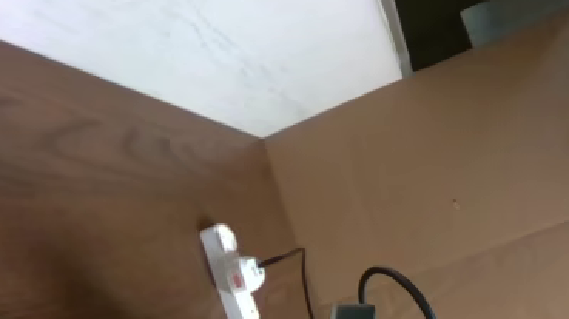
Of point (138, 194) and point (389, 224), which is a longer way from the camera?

point (389, 224)

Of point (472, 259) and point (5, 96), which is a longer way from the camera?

point (472, 259)

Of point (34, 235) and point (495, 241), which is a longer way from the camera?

point (495, 241)

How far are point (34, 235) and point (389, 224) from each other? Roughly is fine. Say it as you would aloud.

seventy-four centimetres

